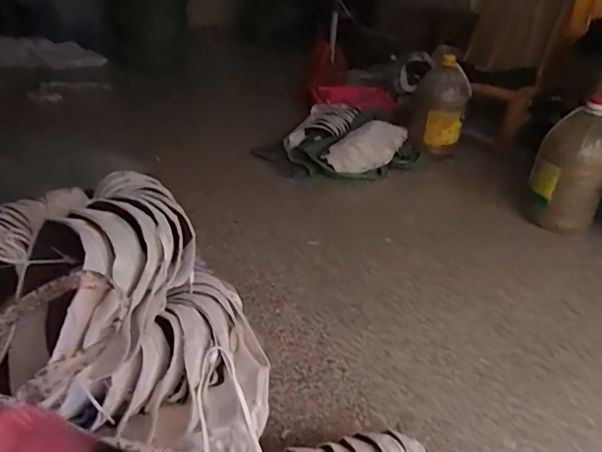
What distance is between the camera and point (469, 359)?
1120 mm

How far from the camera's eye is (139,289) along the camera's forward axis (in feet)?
1.831

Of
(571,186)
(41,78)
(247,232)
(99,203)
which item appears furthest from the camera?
(41,78)

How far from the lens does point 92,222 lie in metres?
0.554

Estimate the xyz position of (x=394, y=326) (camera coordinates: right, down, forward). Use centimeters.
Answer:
(20.8, 22.6, 117.2)

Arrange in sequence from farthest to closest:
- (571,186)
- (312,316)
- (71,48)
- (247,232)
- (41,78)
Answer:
1. (71,48)
2. (41,78)
3. (571,186)
4. (247,232)
5. (312,316)

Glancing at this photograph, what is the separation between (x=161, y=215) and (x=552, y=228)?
4.431 feet

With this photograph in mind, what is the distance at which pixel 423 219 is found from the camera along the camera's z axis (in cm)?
162.0

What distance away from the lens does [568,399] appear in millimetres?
1050

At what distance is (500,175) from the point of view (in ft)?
5.966

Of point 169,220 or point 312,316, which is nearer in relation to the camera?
point 169,220

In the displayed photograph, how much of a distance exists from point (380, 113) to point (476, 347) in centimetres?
102.5

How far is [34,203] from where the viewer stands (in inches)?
28.16

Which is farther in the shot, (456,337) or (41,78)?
(41,78)

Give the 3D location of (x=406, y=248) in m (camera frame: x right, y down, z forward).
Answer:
(0.295, 0.063, 1.477)

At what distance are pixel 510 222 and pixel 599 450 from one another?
0.811 m

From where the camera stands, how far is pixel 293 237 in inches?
55.20

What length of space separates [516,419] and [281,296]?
53.7 cm

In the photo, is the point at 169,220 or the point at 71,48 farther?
the point at 71,48

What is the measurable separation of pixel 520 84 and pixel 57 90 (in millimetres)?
1731

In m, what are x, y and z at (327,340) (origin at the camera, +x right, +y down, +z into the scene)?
(0.055, 0.246, 1.118)

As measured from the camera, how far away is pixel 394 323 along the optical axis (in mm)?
1180

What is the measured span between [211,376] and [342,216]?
36.31 inches
